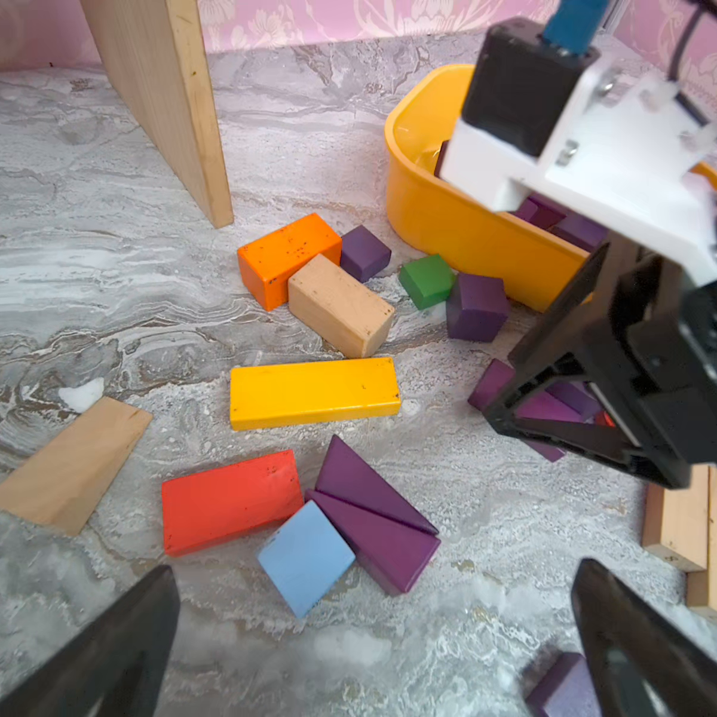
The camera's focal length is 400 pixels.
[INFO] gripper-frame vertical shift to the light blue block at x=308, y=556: down: 5.6 cm
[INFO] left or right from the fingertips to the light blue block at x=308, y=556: left
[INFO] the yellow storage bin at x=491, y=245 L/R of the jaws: right
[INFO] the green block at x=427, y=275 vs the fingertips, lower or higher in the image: higher
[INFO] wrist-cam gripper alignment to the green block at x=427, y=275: right: 3.4 cm / up: 0.8 cm
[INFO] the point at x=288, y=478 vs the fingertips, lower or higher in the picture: higher
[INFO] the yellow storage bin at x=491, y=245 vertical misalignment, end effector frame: up: 2.9 cm
